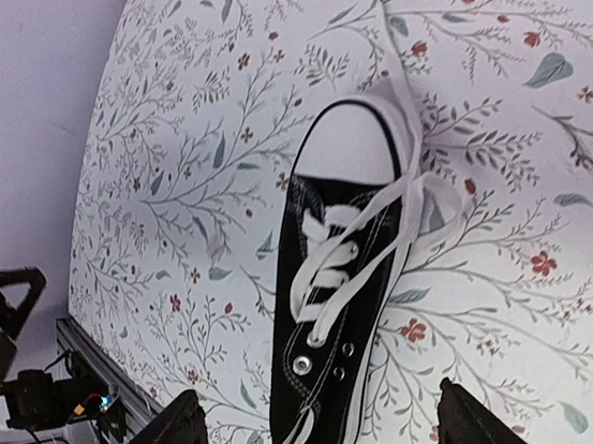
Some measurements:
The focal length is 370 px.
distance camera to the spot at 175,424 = 0.076 m
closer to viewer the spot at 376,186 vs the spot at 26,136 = the spot at 376,186
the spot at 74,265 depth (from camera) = 0.556 m
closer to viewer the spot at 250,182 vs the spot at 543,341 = the spot at 543,341
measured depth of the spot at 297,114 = 0.280 m
